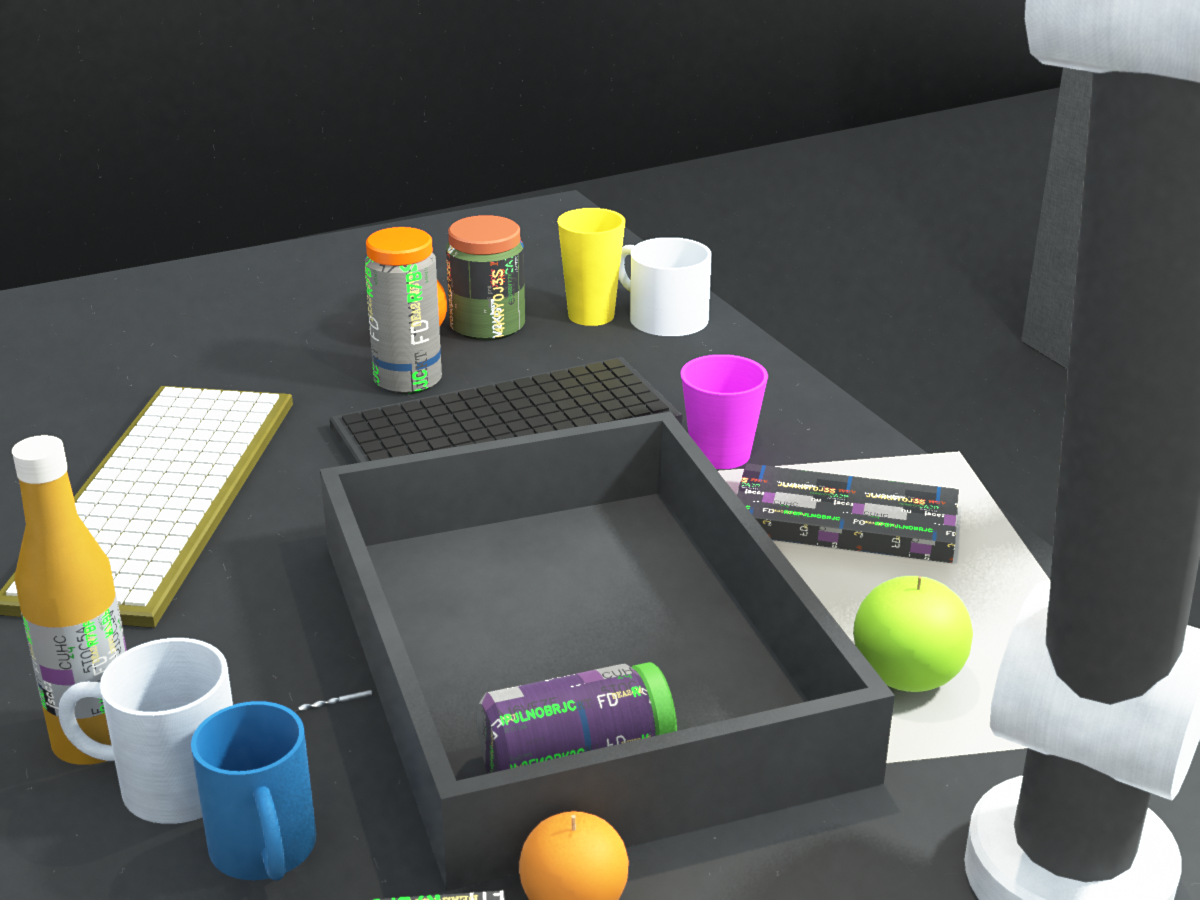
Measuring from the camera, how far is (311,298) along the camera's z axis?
5.634 ft

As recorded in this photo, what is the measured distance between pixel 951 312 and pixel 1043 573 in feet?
6.532

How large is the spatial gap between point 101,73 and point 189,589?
2189 millimetres

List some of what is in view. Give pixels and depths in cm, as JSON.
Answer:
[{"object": "keyboard", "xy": [169, 490], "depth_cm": 134.1}, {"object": "jar", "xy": [485, 277], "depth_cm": 158.8}]

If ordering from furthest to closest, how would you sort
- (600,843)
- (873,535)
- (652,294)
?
1. (652,294)
2. (873,535)
3. (600,843)

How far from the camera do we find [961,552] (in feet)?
4.241

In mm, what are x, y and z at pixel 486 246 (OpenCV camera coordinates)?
(-113, -203, 1574)

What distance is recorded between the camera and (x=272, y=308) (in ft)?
5.561

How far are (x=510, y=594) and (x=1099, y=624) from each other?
0.531m

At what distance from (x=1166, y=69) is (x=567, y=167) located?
3.252 m

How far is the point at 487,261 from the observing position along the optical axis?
1579mm

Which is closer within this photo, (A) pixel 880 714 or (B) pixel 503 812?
(B) pixel 503 812

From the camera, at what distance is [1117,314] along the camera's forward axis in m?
0.683

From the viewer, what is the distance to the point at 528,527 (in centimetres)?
131.7

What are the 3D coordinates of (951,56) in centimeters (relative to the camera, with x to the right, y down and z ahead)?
(94.4, -105.7, 423.4)

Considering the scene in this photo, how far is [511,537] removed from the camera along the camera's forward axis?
1.304m

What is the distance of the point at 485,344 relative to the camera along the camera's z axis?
1.622 metres

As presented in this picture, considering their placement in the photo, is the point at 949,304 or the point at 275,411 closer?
the point at 275,411
